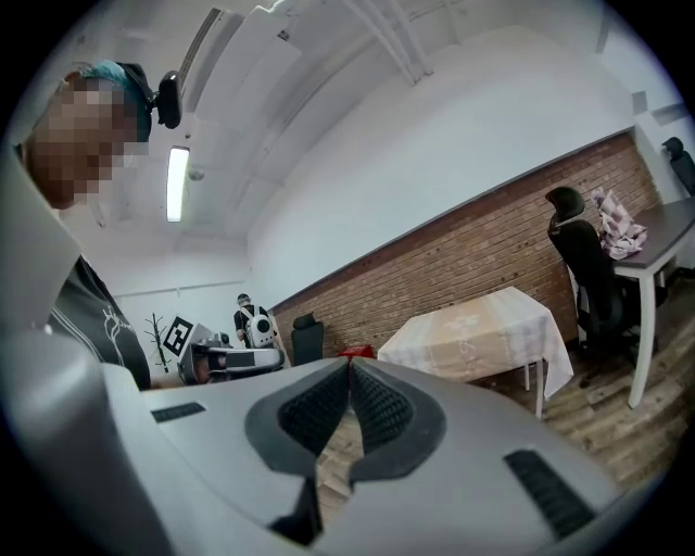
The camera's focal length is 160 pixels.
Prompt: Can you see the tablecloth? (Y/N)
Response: Y

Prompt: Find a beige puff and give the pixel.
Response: No beige puff in this image

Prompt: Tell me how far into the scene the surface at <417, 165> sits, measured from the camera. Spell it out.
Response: One hundred seventeen centimetres

